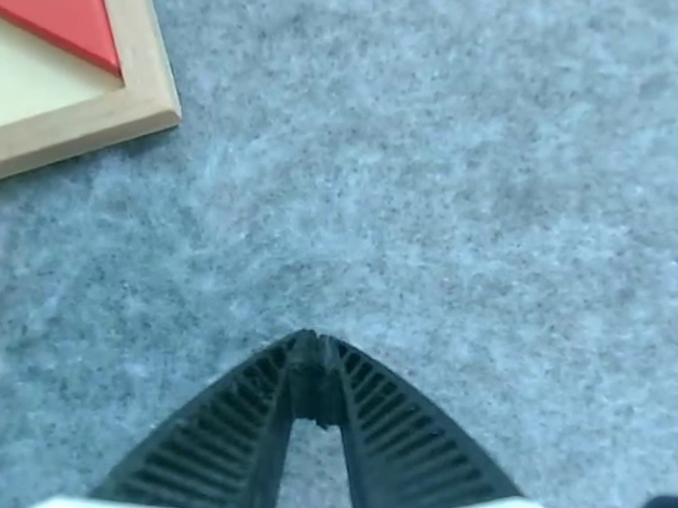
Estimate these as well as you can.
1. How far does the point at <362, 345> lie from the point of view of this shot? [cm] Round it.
13cm
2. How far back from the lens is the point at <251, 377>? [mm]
109mm
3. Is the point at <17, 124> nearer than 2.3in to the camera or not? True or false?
false
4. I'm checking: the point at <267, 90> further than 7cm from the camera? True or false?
true
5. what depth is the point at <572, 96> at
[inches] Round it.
5in
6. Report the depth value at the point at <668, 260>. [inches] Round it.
5in
